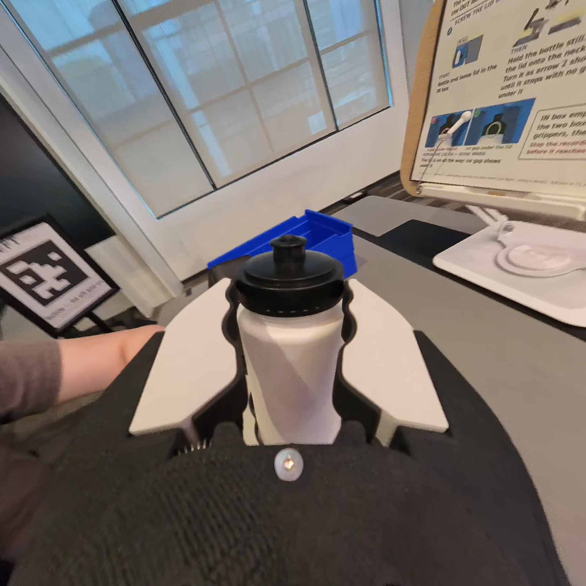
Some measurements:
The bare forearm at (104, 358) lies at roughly 41.8 cm from the camera.
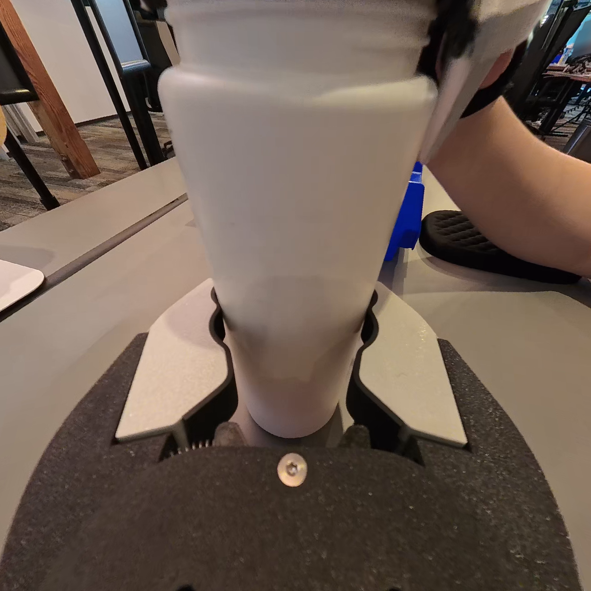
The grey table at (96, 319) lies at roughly 24.0 cm from the camera.
